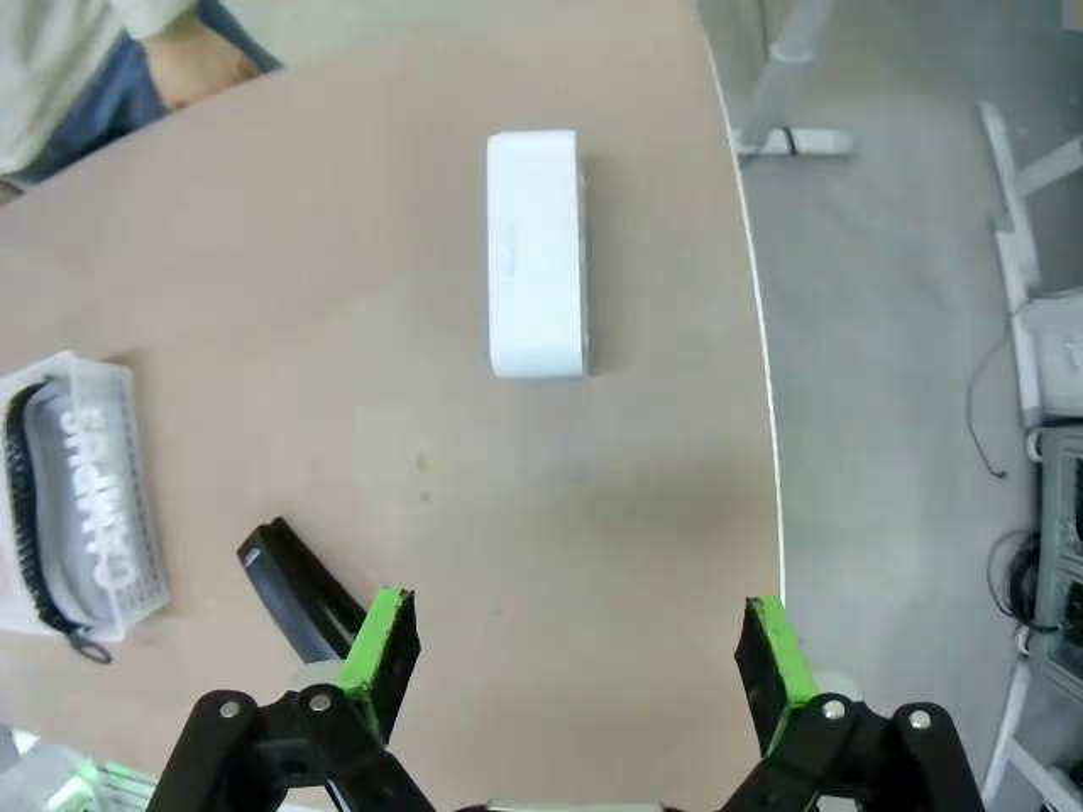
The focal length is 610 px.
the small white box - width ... 50 mm
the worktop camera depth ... 370 mm
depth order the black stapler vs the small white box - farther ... the black stapler
